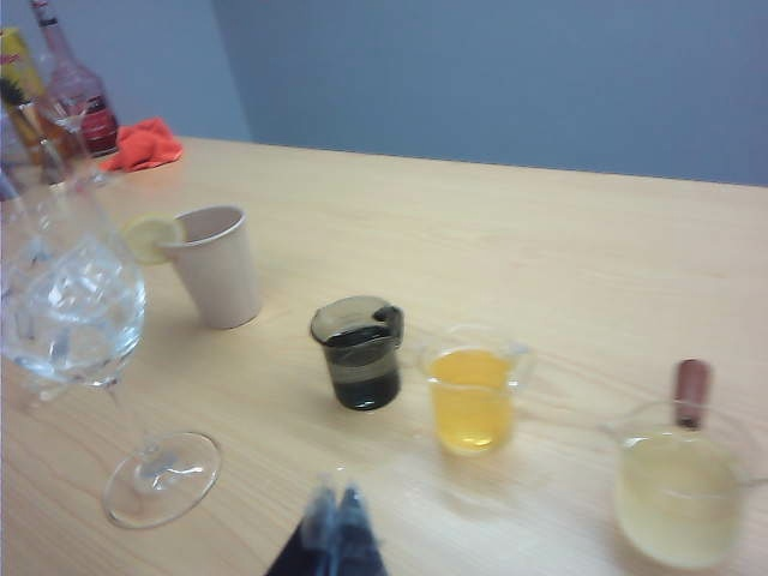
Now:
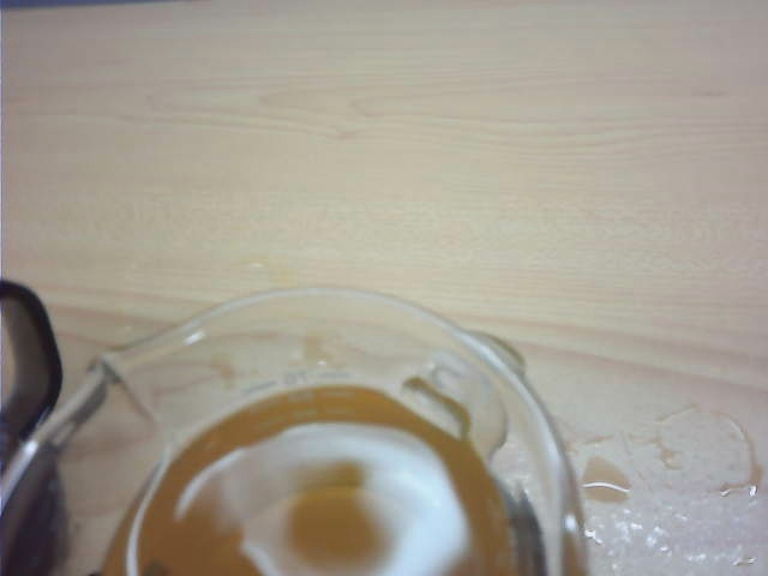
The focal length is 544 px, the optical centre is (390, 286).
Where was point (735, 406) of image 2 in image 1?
[626, 401]
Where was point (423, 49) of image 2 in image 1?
[578, 220]
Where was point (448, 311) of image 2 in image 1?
[535, 350]
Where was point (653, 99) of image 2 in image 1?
[690, 273]
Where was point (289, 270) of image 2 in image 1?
[478, 323]
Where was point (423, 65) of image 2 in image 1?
[573, 230]
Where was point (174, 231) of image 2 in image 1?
[435, 298]
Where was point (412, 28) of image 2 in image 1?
[578, 203]
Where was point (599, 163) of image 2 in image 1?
[636, 303]
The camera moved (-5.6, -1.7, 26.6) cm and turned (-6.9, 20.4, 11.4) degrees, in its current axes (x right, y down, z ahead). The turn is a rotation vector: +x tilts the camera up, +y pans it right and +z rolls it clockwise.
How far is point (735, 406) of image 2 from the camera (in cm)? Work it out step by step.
In image 1: (626, 401)
Lens distortion: small
Without the rotation = (626, 401) rotated by (6.9, -20.4, -11.4) degrees = (428, 301)
Parallax in x = 428 − 735 = -307 px
Pixels from centre = 428 − 390 = 38 px
Depth = (focal length × move right − pixels from centre × move ahead) / parallax = (544 × (-5.6) − 38 × 26.6) / (-307) = (-3046.4 − 1010.8) / (-307) = -4057.2 / (-307) = 13.2 cm
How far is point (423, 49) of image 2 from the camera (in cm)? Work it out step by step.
In image 1: (578, 220)
Lens distortion: small
Without the rotation = (578, 220) rotated by (6.9, -20.4, -11.4) degrees = (358, 141)
Parallax in y = 141 − 49 = 92 px
Pixels from centre = 141 − 286 = -145 px
Depth = (focal length × move down − pixels from centre × move ahead) / parallax = (544 × (-1.7) − (-145) × 26.6) / 92 = (-924.8 − (-3857)) / 92 = 2932.2 / 92 = 31.9 cm
